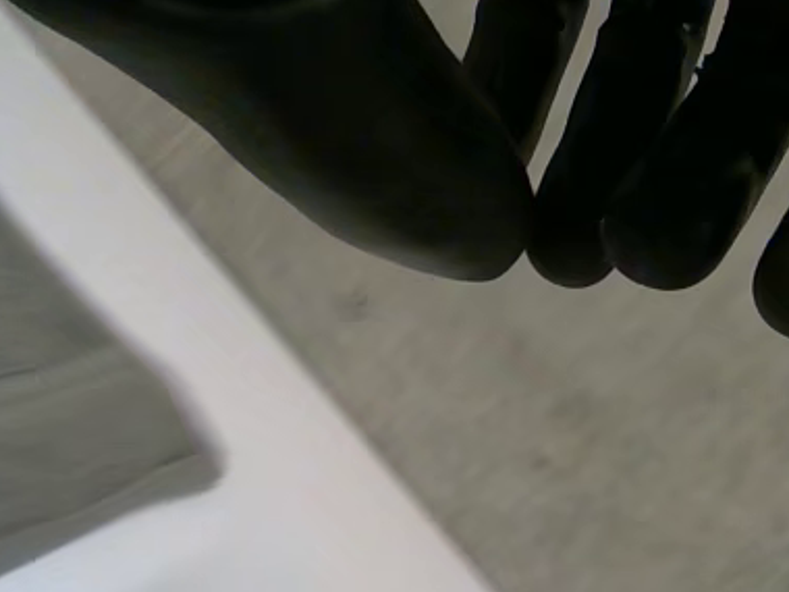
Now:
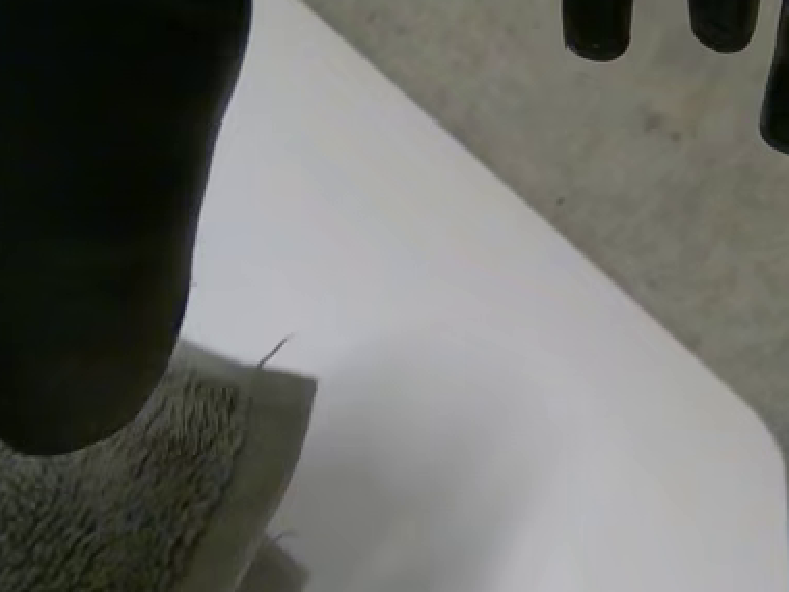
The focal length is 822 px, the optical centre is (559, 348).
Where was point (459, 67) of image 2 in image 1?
[387, 389]
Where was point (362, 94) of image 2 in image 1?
[299, 405]
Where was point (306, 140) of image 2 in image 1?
[244, 453]
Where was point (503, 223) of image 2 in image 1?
[402, 532]
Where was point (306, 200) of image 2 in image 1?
[234, 512]
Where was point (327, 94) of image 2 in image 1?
[269, 407]
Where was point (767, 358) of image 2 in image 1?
out of view
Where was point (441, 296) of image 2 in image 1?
out of view
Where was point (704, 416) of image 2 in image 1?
out of view
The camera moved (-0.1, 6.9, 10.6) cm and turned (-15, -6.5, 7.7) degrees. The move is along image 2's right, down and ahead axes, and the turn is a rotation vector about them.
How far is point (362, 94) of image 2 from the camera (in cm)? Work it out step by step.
Same point in image 1: (299, 405)
Lens distortion: small
Without the rotation = (299, 405) rotated by (15, 6.5, -7.7) degrees = (392, 218)
Parallax in y = 218 − 94 = 124 px
Pixels from centre = 218 − 348 = -130 px
Depth = (focal length × move down − pixels from centre × move ahead) ÷ parallax = (822 × 6.9 − (-130) × 10.6) ÷ 124 = (5671.8 − (-1378)) ÷ 124 = 7049.8 ÷ 124 = 56.9 cm
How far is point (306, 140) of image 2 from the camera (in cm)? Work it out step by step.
Same point in image 1: (244, 453)
Lens distortion: small
Without the rotation = (244, 453) rotated by (15, 6.5, -7.7) degrees = (350, 271)
Parallax in y = 271 − 140 = 131 px
Pixels from centre = 271 − 348 = -77 px
Depth = (focal length × move down − pixels from centre × move ahead) ÷ parallax = (822 × 6.9 − (-77) × 10.6) ÷ 131 = (5671.8 − (-816.2)) ÷ 131 = 6488 ÷ 131 = 49.5 cm
